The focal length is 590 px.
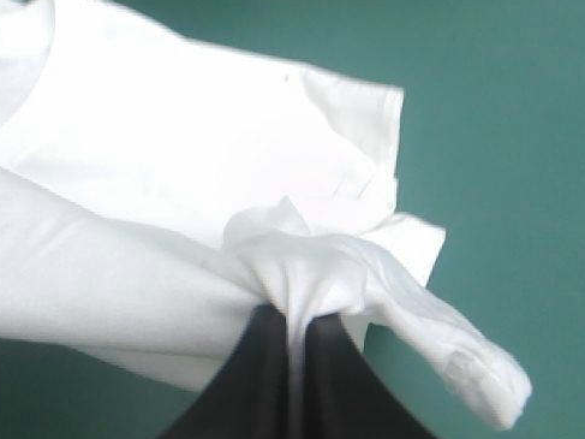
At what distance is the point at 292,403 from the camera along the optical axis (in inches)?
4.51

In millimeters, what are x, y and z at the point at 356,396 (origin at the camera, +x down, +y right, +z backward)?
(25, 9, -86)

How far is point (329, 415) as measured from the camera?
0.081m

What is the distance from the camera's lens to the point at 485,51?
1.041 feet

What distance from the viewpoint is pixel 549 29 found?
32.2 centimetres

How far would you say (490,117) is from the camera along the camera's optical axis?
0.994 feet

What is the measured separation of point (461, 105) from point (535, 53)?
5.2 cm

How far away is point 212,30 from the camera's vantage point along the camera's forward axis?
1.097 feet

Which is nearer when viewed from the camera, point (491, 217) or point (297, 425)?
point (297, 425)

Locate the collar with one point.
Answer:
[13, 65]

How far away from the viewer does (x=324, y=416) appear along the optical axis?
82mm

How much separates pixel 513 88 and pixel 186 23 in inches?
7.17

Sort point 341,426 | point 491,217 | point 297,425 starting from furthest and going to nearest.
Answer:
point 491,217 → point 297,425 → point 341,426

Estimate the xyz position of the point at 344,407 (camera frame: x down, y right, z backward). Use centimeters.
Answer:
(2.6, 0.7, -8.3)

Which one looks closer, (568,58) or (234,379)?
(234,379)

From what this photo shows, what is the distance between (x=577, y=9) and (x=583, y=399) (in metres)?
0.205

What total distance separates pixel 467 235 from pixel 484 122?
0.061 metres

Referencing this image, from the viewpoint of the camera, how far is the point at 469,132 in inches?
11.84
